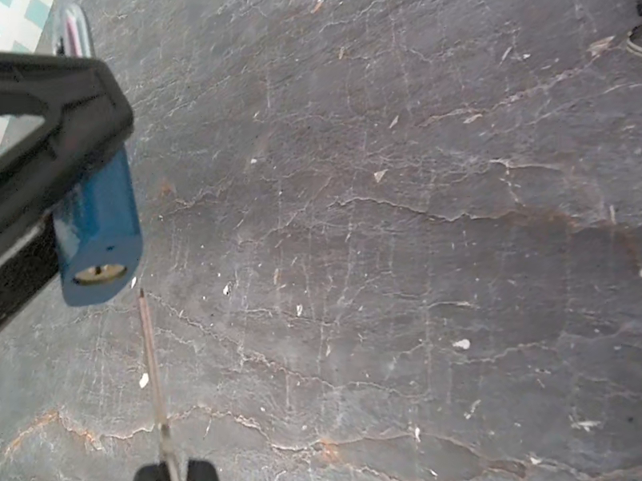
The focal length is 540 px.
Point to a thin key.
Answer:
[151, 365]

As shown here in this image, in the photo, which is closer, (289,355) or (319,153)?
(289,355)

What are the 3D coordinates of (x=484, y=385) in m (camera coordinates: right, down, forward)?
(0.052, 0.046, 0.212)

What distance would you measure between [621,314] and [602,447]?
0.038 metres

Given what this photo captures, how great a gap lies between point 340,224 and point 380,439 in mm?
86

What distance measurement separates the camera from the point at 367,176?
0.849 ft

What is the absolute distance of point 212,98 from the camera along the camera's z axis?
33.5 centimetres

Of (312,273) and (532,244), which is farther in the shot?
(312,273)

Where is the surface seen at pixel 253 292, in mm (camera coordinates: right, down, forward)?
(-36, 24, 274)

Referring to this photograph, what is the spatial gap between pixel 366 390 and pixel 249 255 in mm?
88

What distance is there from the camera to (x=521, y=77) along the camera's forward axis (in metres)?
0.235

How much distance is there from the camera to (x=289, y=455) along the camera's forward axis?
0.789ft

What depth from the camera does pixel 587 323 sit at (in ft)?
0.665

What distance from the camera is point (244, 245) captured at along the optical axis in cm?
28.7

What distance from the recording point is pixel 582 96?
0.730ft

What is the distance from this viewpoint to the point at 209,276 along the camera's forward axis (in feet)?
0.962

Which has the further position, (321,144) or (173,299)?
(173,299)

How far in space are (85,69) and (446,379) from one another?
170 mm
